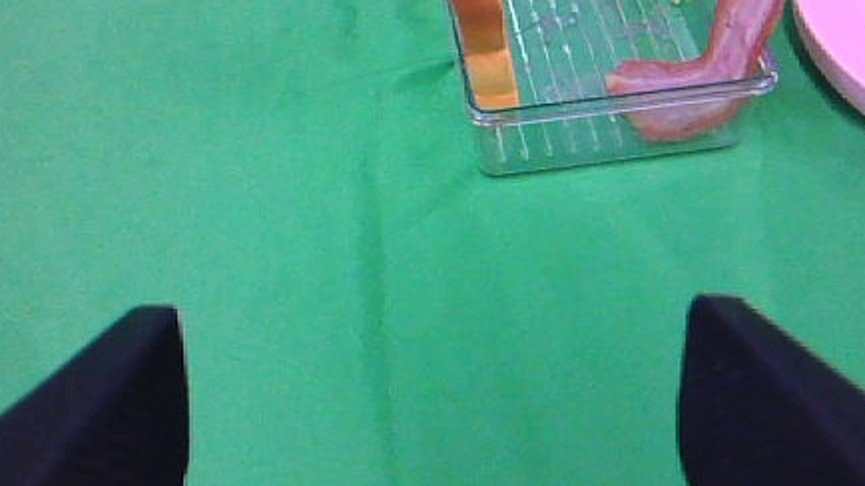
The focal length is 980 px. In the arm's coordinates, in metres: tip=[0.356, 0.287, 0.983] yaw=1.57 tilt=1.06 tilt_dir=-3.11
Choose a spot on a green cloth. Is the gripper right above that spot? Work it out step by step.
Green cloth: pixel (134, 64)
Where the gripper would land: below the picture
Offset right in the picture ~ -0.157 m
Offset up in the picture ~ 0.287 m
Picture right, in the arm's axes = (cos(yaw), sin(yaw)) = (cos(1.57), sin(1.57)) = (0.001, 1.000)
Picture up, in the arm's axes = (-sin(yaw), cos(yaw)) = (-1.000, 0.001)
Move = offset right * picture right + offset up * picture up = -0.157 * (0.001, 1.000) + 0.287 * (-1.000, 0.001) = (-0.287, -0.157) m
New position = tip + move = (0.356, 0.287) + (-0.287, -0.157) = (0.069, 0.130) m
Distance to move = sqrt((-0.287)**2 + (-0.157)**2) = 0.327 m
Lined up (within 0.02 m)? 0.327 >= 0.02, so no
